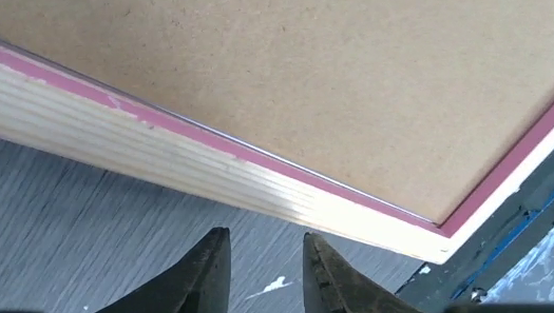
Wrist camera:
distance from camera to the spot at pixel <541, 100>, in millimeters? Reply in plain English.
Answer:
The range from the camera to the spot at pixel <541, 100> is 202 millimeters.
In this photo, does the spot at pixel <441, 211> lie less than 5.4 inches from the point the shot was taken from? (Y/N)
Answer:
N
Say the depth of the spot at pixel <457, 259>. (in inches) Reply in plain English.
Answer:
The spot at pixel <457, 259> lies at roughly 11.1 inches from the camera.
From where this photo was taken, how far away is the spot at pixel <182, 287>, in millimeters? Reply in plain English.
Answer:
The spot at pixel <182, 287> appears at a camera distance of 92 millimeters.
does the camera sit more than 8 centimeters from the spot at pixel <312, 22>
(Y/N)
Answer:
Y
